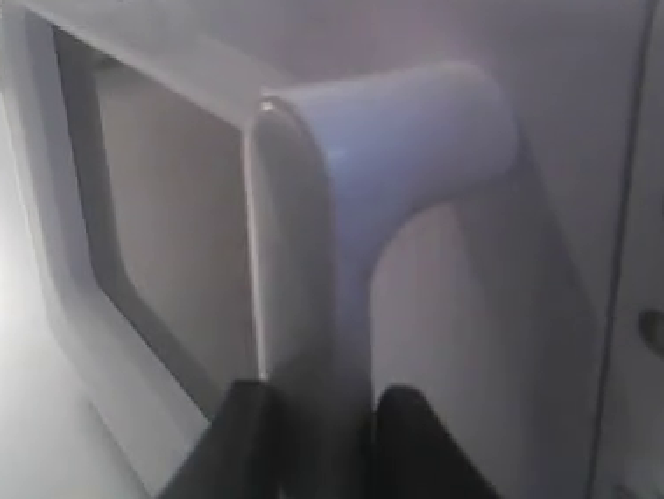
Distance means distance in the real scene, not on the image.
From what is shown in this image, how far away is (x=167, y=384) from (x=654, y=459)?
9.64 inches

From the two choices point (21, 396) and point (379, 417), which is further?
point (21, 396)

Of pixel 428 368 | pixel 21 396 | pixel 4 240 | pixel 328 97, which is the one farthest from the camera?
pixel 4 240

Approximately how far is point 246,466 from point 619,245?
0.152 feet

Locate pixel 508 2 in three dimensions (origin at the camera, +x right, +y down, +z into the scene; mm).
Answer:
(20, -28, 97)

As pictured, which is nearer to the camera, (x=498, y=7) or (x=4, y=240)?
(x=498, y=7)

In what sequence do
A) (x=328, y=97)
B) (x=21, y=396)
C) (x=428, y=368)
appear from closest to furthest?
(x=328, y=97) → (x=428, y=368) → (x=21, y=396)

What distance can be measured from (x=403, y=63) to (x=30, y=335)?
41.3cm

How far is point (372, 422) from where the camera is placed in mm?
109

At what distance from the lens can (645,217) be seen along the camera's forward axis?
88 millimetres

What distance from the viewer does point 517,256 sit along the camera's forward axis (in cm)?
10.8

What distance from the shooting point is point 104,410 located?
14.53 inches

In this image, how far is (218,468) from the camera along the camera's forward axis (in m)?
0.09

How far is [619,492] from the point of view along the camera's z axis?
0.343ft

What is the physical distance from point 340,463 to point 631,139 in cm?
5.3

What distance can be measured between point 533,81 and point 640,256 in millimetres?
23

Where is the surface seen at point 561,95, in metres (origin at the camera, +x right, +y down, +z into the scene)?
(0.025, -0.017, 0.094)

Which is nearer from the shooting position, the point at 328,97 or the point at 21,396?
the point at 328,97

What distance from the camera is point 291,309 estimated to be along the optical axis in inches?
4.15

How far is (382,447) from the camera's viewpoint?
0.10 metres

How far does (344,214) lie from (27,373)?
0.39 meters

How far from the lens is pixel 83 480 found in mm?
376

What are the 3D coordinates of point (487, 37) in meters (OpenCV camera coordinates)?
(0.018, -0.025, 0.101)
